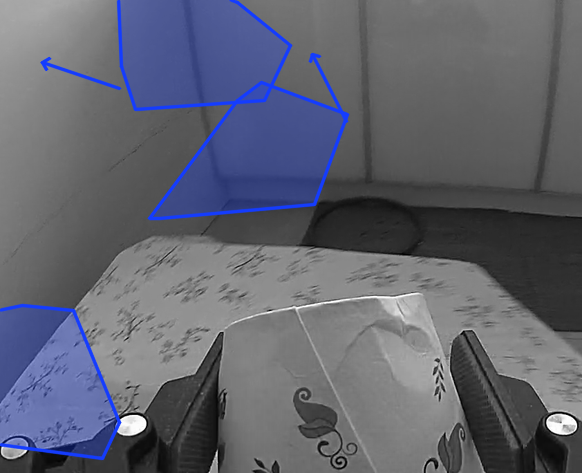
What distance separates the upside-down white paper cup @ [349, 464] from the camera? 74 mm
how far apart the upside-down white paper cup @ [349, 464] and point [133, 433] 43 mm
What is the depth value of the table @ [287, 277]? 449 mm
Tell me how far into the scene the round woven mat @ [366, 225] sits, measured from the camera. 988 mm
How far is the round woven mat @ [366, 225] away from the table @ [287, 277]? 573 mm
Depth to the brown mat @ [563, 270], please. 758 mm
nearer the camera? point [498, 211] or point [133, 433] Point [133, 433]
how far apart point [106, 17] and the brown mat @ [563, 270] 1019 mm
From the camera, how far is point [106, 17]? 636 mm
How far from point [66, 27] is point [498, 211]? 997 mm
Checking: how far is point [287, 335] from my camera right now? 88 mm
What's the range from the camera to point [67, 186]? 621 mm
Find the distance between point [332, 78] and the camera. 870 mm
